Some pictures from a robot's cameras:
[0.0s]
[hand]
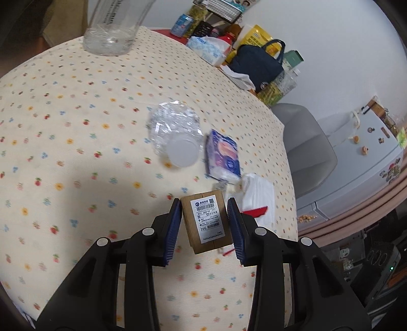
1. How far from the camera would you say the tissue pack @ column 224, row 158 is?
21.3 cm
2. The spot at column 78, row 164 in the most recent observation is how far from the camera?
11.5 cm
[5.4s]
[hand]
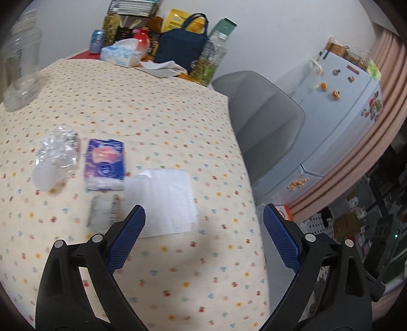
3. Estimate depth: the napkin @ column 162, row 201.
19.1 cm
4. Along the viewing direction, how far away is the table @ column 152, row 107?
32.2 cm
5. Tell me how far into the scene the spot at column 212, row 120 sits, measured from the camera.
40.4 cm
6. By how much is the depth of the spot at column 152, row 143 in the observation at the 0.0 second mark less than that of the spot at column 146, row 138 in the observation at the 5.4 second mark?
7.5 cm
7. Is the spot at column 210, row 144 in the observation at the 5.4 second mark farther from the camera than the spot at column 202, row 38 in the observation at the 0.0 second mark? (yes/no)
No
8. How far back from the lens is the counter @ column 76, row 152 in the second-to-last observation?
11.8 cm
